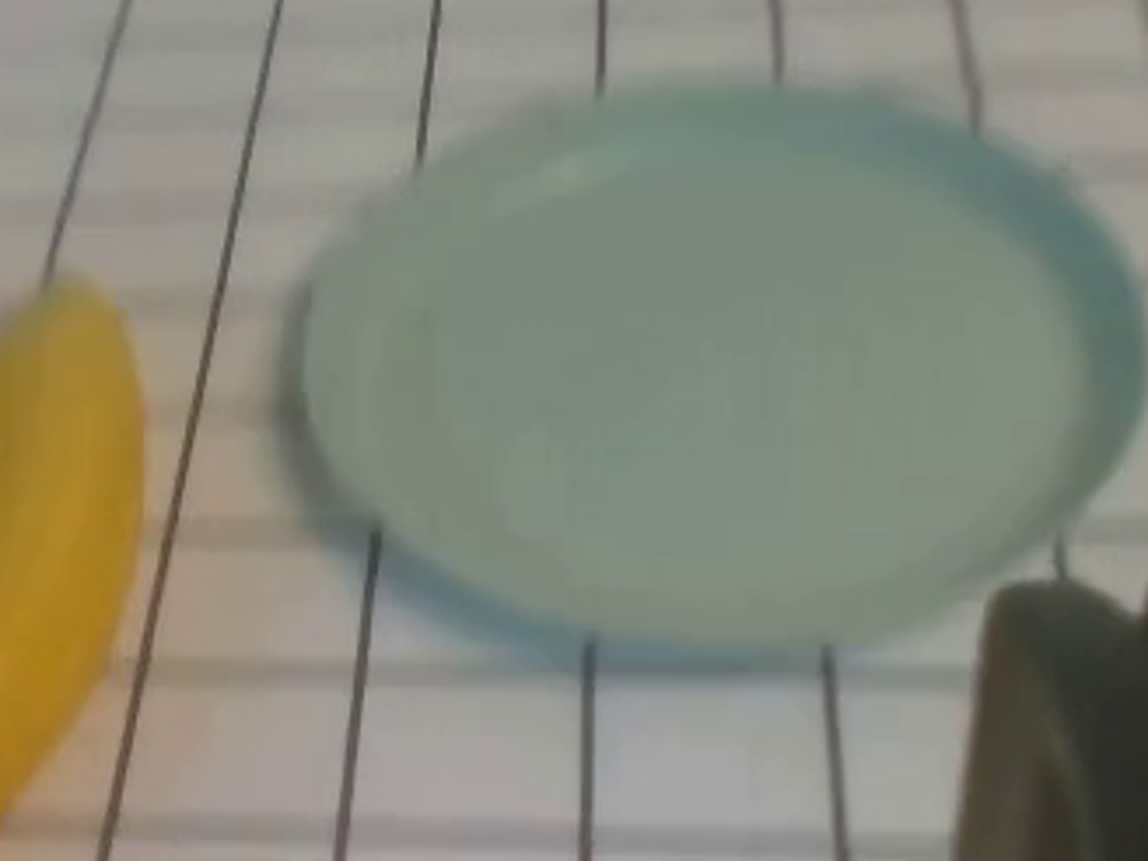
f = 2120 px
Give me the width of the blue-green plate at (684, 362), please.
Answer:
Roughly 7.2 in.
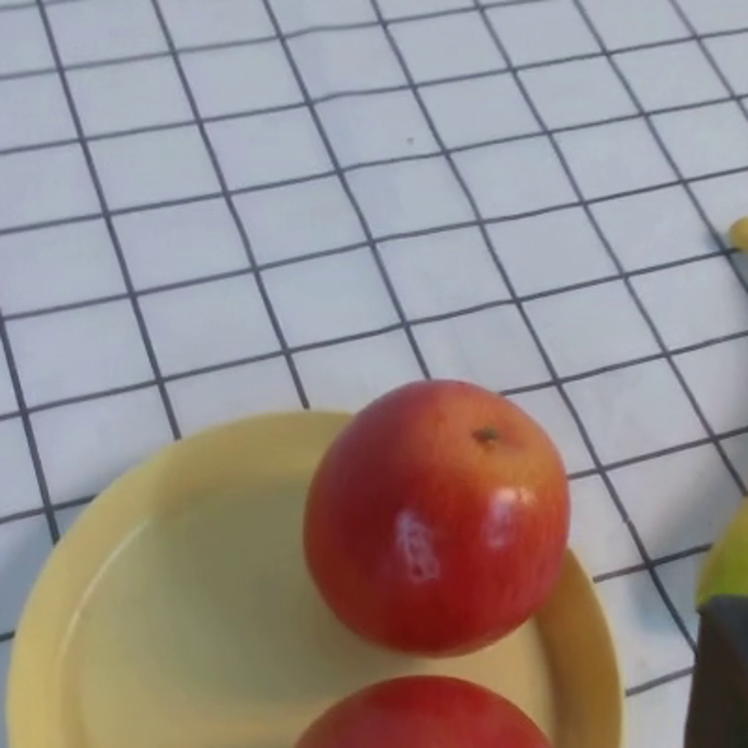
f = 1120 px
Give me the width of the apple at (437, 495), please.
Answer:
Roughly 2.9 in.
